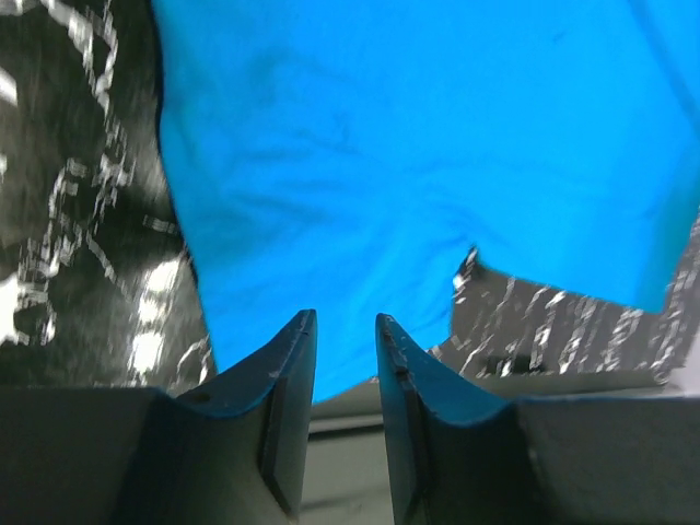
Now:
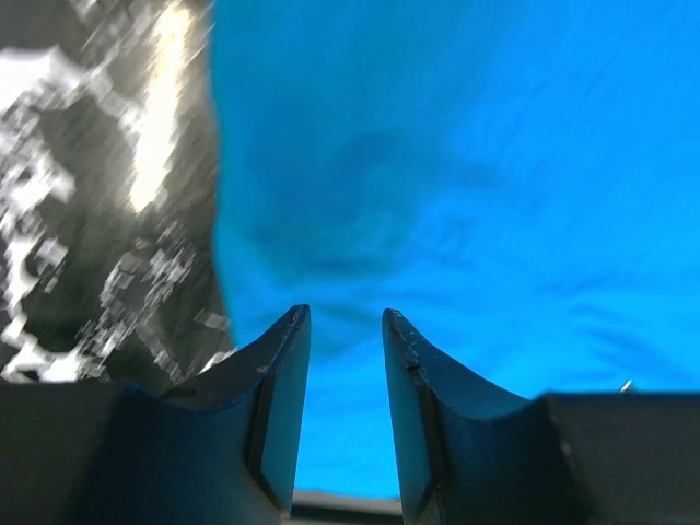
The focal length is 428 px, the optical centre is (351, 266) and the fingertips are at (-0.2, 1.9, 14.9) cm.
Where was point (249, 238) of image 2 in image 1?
[186, 134]
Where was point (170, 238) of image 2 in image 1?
[117, 141]
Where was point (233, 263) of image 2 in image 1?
[173, 163]
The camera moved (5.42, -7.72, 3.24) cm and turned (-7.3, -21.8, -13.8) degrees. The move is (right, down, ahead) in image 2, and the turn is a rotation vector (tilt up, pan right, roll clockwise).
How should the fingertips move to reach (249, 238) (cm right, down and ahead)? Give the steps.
Same point in image 1: (186, 134)
Lens distortion: small
Without the rotation = (186, 134) rotated by (7.3, 21.8, 13.8) degrees = (393, 64)
Disparity in y = 64 − 238 = -174 px
Pixels from centre = 64 − 266 = -202 px
Depth = (focal length × move down − pixels from centre × move ahead) / disparity = (428 × (-7.72) − (-202) × 3.24) / (-174) = (-3304.16 − (-654.48)) / (-174) = -2649.68 / (-174) = 15.2 cm
Right of the camera = (x − centre x) × depth / focal length = (249 − 351) × 15.2 / 428 = -3.6 cm
Down from the camera = (y − centre y) × depth / focal length = (238 − 266) × 15.2 / 428 = -1.0 cm
Offset = (right, down, depth) − fingertips = (-3.6, -1.0, 15.2) − (-0.2, 1.9, 14.9) = (-3.4, -2.9, 0.3) cm
Is that point where the fingertips would close? no
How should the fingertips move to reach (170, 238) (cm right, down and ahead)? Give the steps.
Same point in image 1: (117, 141)
Lens distortion: small
Without the rotation = (117, 141) rotated by (7.3, 21.8, 13.8) degrees = (331, 65)
Disparity in y = 65 − 238 = -173 px
Pixels from centre = 65 − 266 = -201 px
Depth = (focal length × move down − pixels from centre × move ahead) / disparity = (428 × (-7.72) − (-201) × 3.24) / (-173) = (-3304.16 − (-651.24)) / (-173) = -2652.92 / (-173) = 15.3 cm
Right of the camera = (x − centre x) × depth / focal length = (170 − 351) × 15.3 / 428 = -6.5 cm
Down from the camera = (y − centre y) × depth / focal length = (238 − 266) × 15.3 / 428 = -1.0 cm
Offset = (right, down, depth) − fingertips = (-6.5, -1.0, 15.3) − (-0.2, 1.9, 14.9) = (-6.3, -2.9, 0.4) cm
Is that point where the fingertips would close? no
